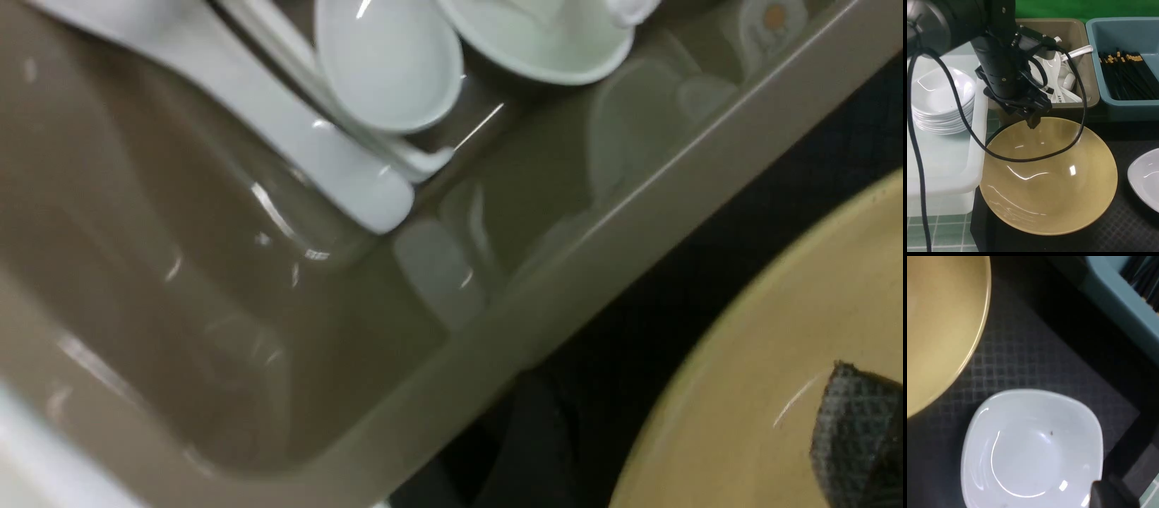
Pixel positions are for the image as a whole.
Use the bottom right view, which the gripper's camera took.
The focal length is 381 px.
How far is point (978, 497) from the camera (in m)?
0.328
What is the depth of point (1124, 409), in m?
0.388
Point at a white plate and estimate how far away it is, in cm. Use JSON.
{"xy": [1030, 461], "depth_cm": 35.9}
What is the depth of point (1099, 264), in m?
0.291
